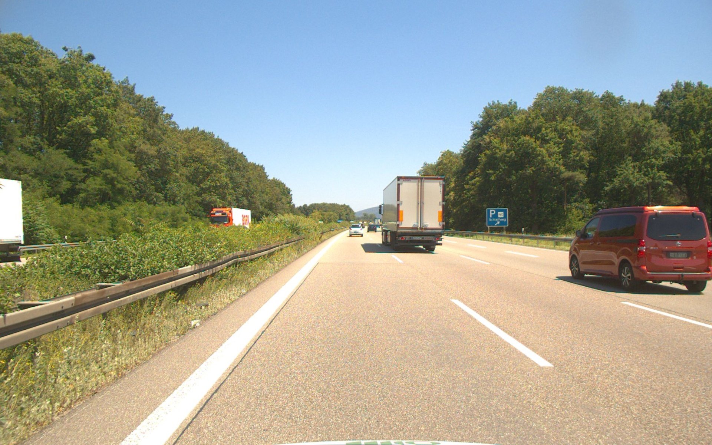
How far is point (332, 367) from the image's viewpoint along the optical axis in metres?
6.38

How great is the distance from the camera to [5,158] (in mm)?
65547

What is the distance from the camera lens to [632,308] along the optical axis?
1118cm

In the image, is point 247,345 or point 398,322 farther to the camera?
point 398,322

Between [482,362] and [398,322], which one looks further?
[398,322]

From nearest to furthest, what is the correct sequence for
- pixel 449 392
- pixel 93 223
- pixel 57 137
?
pixel 449 392 < pixel 93 223 < pixel 57 137

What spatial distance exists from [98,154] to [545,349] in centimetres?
7120

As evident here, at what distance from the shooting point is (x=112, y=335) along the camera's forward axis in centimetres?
736

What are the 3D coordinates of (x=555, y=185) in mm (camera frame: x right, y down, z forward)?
(25592, -4174, 79271)

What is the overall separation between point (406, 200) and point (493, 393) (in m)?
26.2

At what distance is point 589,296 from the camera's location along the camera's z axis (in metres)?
13.0

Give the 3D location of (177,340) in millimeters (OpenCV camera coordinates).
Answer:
(-2443, 1543, 7947)

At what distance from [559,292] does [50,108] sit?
73855 millimetres

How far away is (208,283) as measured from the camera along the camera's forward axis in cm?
1270

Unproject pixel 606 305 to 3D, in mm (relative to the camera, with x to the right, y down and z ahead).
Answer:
(4745, 1598, 11638)

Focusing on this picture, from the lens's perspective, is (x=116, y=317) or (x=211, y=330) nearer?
(x=116, y=317)

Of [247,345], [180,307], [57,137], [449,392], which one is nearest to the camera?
[449,392]

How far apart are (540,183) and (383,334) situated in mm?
72132

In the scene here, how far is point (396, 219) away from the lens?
103ft

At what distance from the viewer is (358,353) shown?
7.07 meters

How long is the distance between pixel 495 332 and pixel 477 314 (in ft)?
5.22

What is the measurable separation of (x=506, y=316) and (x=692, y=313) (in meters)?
3.45

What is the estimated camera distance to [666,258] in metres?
13.0
